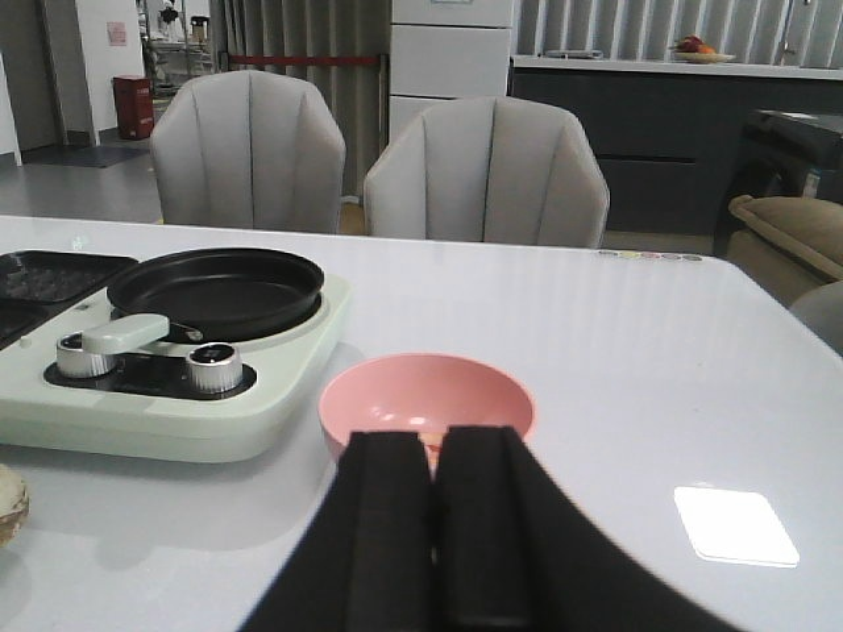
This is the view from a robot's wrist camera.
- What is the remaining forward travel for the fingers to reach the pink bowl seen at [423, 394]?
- approx. 29.2 cm
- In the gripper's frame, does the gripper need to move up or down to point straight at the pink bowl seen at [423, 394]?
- down
